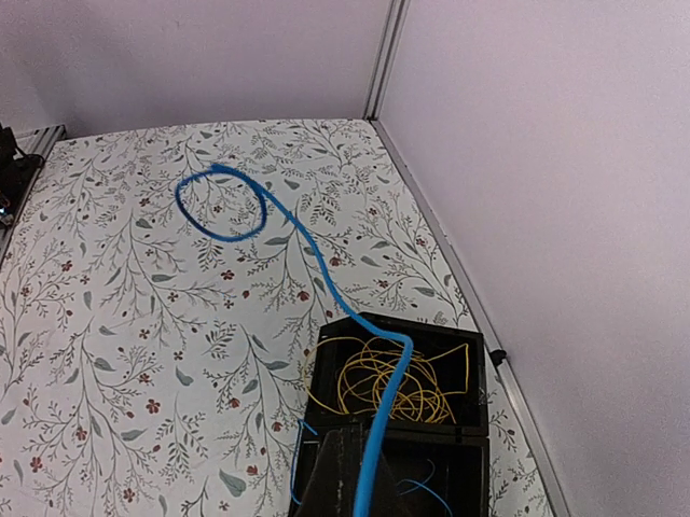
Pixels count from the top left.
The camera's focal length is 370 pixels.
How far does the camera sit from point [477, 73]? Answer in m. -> The camera is 0.479 meters from point [477, 73].
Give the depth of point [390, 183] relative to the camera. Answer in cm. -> Roughly 65.7 centimeters.
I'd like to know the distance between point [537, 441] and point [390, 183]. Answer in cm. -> Around 48.9 centimeters, point to point.
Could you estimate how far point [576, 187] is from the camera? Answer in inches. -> Close to 13.7 inches.
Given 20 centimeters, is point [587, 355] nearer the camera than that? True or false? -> false
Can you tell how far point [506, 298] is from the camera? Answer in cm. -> Around 48.2 centimeters.
